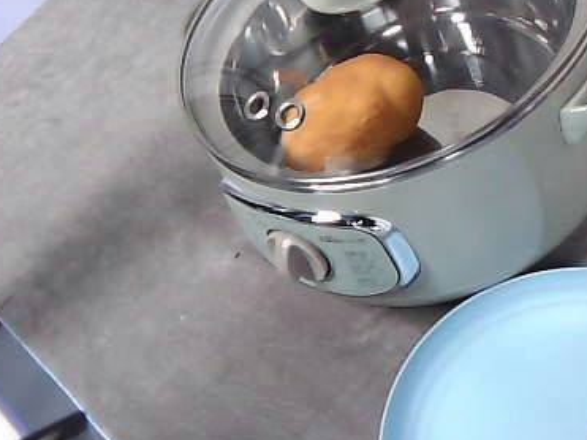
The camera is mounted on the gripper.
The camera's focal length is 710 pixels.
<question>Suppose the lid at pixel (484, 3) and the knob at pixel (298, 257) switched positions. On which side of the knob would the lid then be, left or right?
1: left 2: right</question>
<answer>1</answer>
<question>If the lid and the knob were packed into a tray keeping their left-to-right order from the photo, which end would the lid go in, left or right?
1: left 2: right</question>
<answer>2</answer>
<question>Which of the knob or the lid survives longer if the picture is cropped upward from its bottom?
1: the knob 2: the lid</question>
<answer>2</answer>
